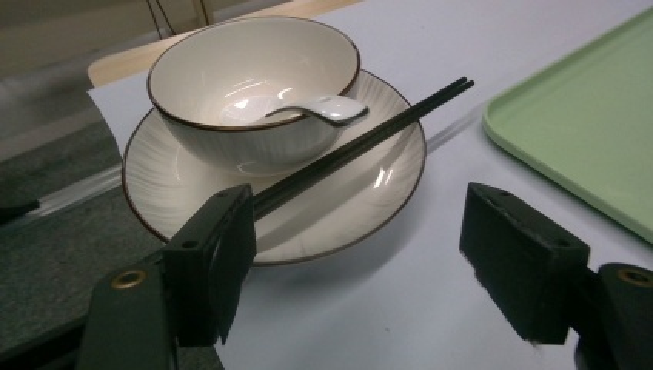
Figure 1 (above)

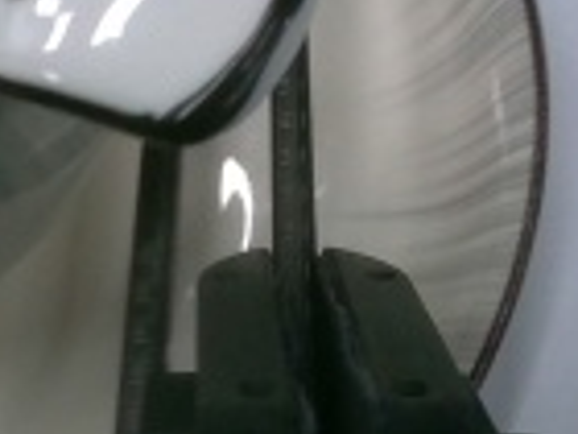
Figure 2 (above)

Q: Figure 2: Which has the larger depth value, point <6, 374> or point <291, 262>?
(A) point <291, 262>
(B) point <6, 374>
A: (B)
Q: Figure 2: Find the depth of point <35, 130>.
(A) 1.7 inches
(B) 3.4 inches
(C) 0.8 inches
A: (B)
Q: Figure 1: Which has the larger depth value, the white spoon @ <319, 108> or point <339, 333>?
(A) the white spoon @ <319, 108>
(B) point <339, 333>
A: (B)
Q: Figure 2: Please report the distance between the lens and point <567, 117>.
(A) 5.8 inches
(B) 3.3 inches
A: (A)
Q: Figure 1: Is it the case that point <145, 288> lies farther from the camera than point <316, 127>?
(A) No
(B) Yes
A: (A)
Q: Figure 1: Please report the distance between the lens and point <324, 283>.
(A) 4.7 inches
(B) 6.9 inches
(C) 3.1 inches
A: (B)
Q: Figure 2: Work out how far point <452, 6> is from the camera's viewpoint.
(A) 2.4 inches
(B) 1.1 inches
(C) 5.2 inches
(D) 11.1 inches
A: (C)
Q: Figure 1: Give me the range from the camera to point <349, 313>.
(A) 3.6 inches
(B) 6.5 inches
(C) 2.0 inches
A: (B)
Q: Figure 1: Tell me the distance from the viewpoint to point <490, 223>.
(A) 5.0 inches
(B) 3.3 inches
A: (B)
